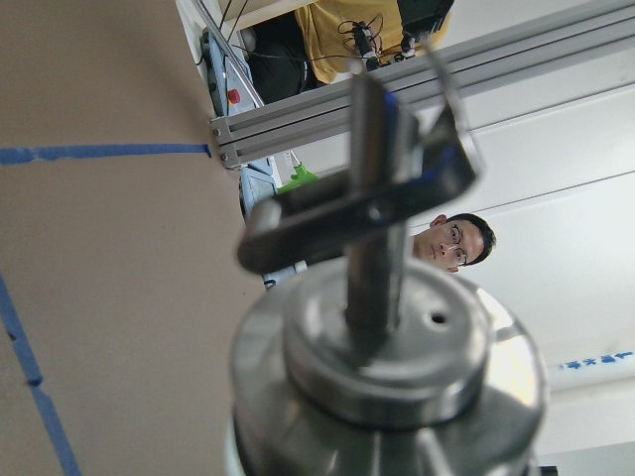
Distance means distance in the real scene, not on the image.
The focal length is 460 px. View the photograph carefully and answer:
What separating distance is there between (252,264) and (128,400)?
258 mm

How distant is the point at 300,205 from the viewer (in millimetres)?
125

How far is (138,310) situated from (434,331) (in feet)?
0.960

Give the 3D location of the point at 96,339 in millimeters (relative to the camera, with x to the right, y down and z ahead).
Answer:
(-149, 69, 308)

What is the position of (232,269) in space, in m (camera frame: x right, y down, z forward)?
(-0.105, 0.040, 0.560)

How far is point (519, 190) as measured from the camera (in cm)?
239.5

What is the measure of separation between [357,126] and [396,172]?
14 mm

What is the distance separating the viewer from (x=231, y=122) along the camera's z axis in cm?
58.6

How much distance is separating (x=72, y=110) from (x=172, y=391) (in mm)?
233

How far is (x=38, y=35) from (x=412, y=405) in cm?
36.2

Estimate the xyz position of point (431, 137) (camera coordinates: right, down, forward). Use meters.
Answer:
(0.028, -0.025, 0.116)

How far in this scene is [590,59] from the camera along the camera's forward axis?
51.5 centimetres

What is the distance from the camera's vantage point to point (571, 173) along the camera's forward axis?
2.352 metres

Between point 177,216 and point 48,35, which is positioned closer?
point 48,35

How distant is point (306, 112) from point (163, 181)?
20.7 centimetres

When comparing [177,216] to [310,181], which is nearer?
[310,181]

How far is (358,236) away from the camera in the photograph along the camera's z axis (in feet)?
0.366

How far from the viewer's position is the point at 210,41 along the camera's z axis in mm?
948

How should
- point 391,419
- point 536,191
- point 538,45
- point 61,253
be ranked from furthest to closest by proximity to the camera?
point 536,191 > point 538,45 > point 61,253 > point 391,419

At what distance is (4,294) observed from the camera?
0.248 m

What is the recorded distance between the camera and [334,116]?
56.2 centimetres

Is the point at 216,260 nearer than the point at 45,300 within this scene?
No

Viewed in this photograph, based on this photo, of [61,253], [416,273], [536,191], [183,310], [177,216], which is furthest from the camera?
[536,191]
